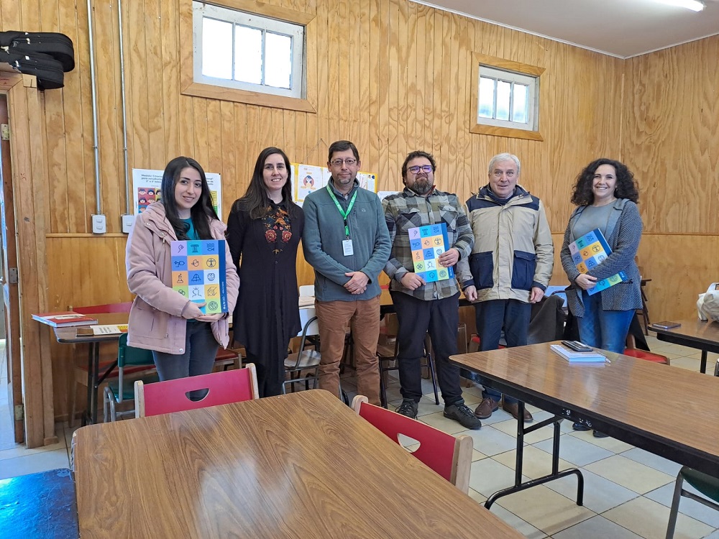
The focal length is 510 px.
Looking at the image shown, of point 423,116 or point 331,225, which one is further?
point 423,116

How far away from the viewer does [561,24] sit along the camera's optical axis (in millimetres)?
5227

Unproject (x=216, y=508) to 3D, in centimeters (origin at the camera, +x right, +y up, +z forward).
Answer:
(-27, -46, 98)

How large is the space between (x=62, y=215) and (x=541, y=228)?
3.08m

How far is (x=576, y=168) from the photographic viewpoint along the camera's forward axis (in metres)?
5.94

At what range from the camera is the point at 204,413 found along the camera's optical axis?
1476 mm

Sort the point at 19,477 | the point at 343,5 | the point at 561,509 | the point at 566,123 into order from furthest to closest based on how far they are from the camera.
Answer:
1. the point at 566,123
2. the point at 343,5
3. the point at 561,509
4. the point at 19,477

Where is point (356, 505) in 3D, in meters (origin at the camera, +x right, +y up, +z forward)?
(-0.01, -0.46, 1.00)

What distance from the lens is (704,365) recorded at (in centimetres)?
282

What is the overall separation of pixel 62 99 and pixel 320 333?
2.22 metres

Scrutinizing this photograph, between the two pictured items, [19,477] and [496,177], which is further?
[496,177]

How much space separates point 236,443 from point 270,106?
127 inches

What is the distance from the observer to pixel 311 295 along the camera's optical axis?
13.3 ft

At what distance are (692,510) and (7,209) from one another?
383cm

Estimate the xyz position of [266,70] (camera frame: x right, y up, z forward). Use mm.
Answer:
(-745, 1597, 4113)

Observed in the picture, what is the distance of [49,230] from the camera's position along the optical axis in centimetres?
328

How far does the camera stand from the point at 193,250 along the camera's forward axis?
223 centimetres

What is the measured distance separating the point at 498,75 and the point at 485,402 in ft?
11.6

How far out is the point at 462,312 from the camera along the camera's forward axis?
16.3 feet

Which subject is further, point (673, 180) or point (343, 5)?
point (673, 180)

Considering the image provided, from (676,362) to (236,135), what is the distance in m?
4.43

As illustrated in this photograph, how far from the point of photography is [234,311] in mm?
2693

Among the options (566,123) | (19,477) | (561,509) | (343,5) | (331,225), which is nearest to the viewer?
(19,477)
